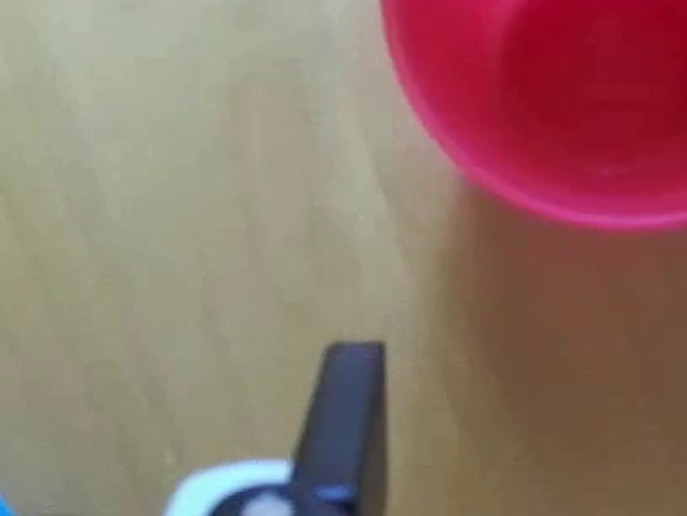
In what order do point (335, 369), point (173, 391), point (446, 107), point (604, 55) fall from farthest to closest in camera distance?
point (173, 391)
point (604, 55)
point (446, 107)
point (335, 369)

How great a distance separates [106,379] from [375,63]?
0.094m

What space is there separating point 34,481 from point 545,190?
0.498ft

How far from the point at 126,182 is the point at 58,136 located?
0.061ft

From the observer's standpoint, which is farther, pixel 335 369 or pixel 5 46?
pixel 5 46

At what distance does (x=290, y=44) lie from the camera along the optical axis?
0.921 feet

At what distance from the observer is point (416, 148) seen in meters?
0.276

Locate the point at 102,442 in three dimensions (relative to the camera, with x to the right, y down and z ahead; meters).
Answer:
(-0.054, 0.042, 0.291)

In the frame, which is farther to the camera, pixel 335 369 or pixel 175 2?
pixel 175 2

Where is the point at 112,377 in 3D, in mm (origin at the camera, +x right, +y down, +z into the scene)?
(-52, 27, 290)

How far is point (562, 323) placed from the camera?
0.271 m

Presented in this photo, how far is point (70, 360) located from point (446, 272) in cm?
8.8

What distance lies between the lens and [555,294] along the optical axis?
0.889 feet

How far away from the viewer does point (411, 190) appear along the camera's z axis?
0.277 metres

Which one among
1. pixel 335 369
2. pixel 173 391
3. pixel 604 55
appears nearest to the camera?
pixel 335 369

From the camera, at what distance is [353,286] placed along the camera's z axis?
279mm

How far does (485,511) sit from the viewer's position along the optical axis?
275 millimetres

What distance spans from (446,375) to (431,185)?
1.67 inches

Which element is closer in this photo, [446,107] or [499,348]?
[446,107]

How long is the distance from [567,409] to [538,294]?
2.6cm

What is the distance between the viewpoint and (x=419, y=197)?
0.276 metres

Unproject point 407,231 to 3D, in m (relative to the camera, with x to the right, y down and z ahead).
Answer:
(0.015, -0.006, 0.277)

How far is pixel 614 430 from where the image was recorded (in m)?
0.269
